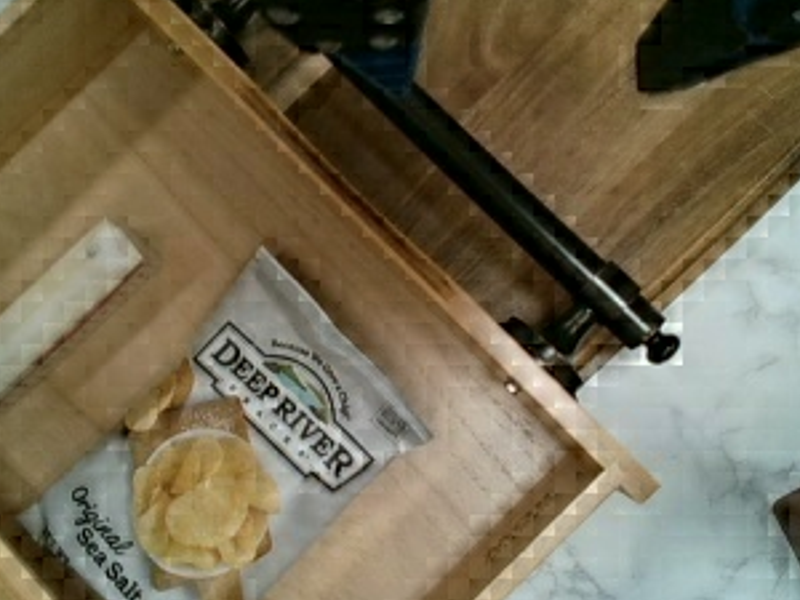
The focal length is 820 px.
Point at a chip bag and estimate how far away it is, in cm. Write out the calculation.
Position in the image: (326, 422)
Edges: (152, 396), (303, 547)
Apparent span = √((303 − 152)² + (547 − 396)²) = 214 px
Physical span ≈ 10.4 cm
Depth = focal length × physical span ÷ apparent span = 820 × 10.4 ÷ 214 = 39.9 cm
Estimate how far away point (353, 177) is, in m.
0.451
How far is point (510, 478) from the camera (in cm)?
41.7
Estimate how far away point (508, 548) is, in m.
0.367
